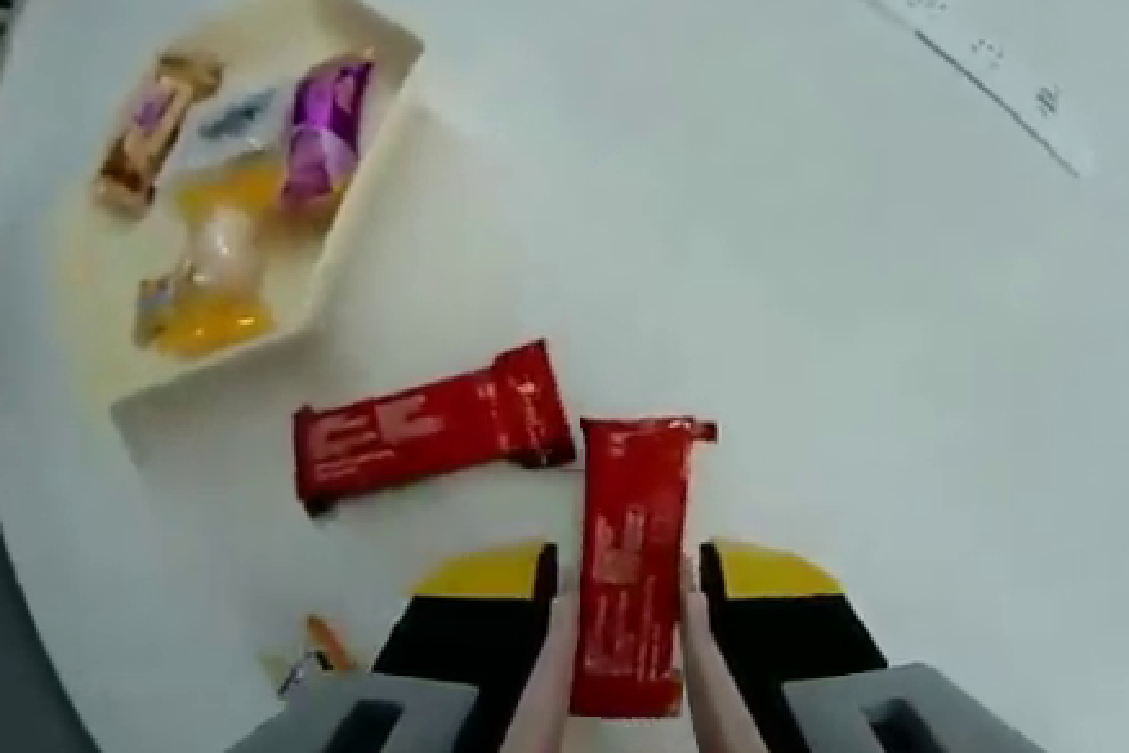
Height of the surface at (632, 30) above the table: 0 cm
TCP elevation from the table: 3 cm
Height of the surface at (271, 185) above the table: 2 cm
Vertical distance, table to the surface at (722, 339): 0 cm
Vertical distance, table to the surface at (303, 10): 2 cm
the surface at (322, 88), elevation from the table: 2 cm
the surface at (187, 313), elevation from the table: 2 cm
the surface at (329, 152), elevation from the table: 2 cm
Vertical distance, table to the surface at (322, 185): 2 cm
